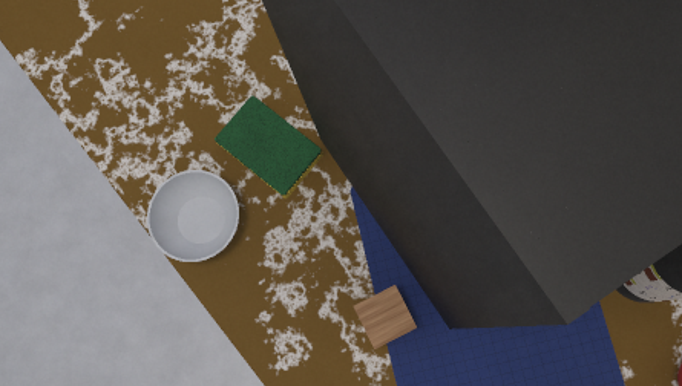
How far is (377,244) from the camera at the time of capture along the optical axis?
0.86 meters

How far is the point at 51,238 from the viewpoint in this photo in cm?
179.0

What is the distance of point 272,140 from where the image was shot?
34.37 inches

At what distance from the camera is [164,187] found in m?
0.86

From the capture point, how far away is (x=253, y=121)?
0.88m

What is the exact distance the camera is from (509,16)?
263mm

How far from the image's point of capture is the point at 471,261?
35.3 cm

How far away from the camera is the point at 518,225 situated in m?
0.25
